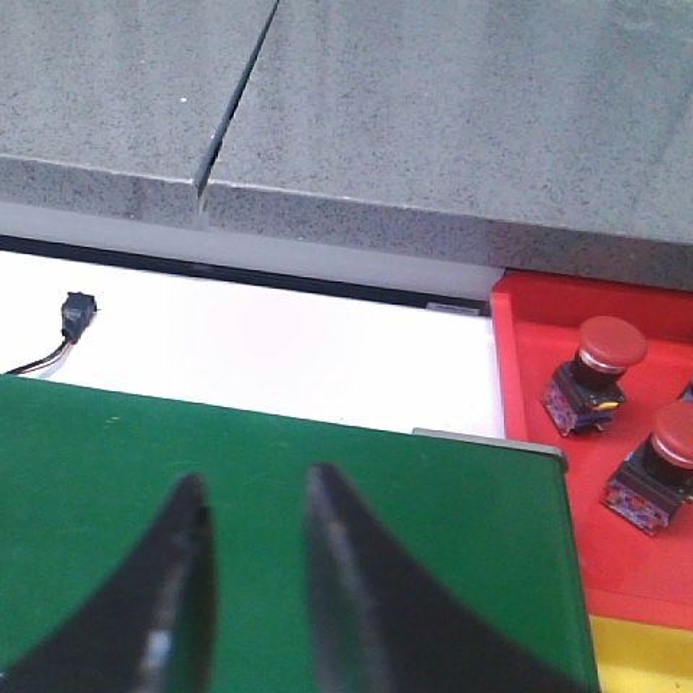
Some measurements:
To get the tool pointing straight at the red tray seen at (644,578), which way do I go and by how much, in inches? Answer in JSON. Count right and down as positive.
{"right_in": 8.3, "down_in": 7.6}

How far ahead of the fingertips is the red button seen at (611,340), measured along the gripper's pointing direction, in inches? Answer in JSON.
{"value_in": 11.3}

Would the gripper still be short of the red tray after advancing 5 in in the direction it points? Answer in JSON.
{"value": true}

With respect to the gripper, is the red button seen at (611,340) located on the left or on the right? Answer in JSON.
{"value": "right"}

